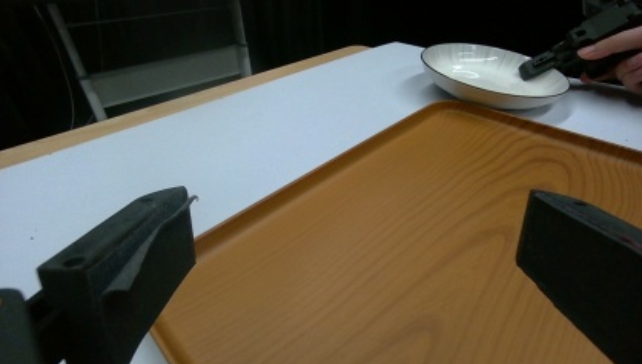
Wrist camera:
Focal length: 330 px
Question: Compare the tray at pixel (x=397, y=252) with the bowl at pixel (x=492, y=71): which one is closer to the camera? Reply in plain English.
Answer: The tray is closest.

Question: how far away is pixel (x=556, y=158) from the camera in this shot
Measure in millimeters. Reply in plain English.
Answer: It's roughly 309 mm from the lens.

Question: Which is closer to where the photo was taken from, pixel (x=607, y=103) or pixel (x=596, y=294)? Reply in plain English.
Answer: pixel (x=596, y=294)

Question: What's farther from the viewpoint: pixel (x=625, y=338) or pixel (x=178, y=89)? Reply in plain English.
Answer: Pixel (x=178, y=89), I'd say.

